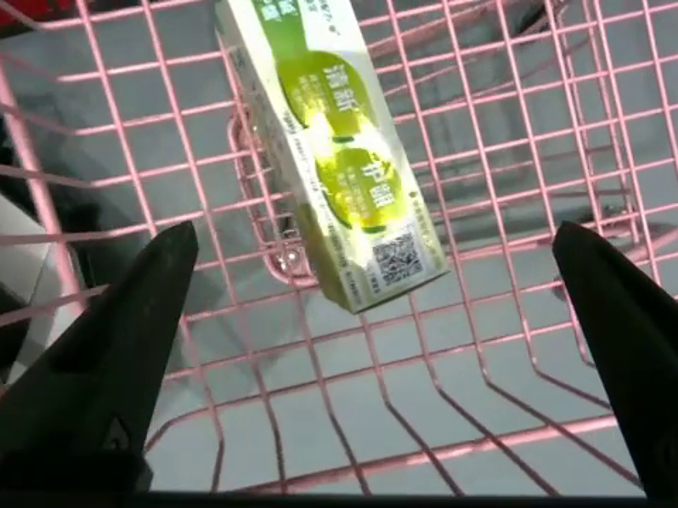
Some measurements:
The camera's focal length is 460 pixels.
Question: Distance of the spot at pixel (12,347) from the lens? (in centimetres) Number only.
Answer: 63.1

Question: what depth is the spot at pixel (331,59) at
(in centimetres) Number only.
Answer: 18.6

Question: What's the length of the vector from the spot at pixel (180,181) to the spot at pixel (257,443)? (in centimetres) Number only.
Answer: 49.0

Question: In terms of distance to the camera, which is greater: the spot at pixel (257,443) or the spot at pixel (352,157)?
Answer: spot at pixel (257,443)

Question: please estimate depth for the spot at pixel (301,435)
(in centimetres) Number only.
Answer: 81.7

